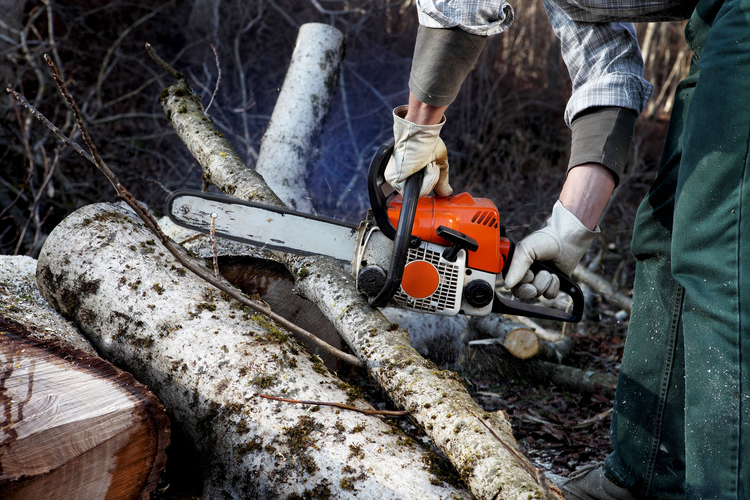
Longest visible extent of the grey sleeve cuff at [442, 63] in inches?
4.8
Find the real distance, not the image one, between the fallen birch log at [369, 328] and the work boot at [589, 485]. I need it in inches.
18.9
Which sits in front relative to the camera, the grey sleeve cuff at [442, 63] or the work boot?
grey sleeve cuff
